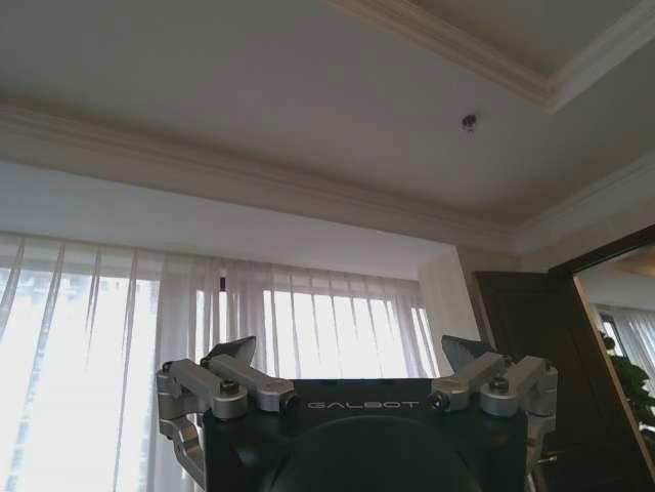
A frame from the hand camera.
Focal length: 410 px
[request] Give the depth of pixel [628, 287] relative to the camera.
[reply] Approximately 3165 millimeters.
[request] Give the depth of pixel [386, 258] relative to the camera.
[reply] Approximately 2840 millimeters.
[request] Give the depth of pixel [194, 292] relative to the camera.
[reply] Approximately 2604 millimeters.
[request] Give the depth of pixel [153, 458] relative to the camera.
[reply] Approximately 2098 millimeters.
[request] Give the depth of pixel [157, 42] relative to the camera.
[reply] Approximately 1432 millimeters.
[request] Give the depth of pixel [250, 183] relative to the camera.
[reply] Approximately 2077 millimeters.
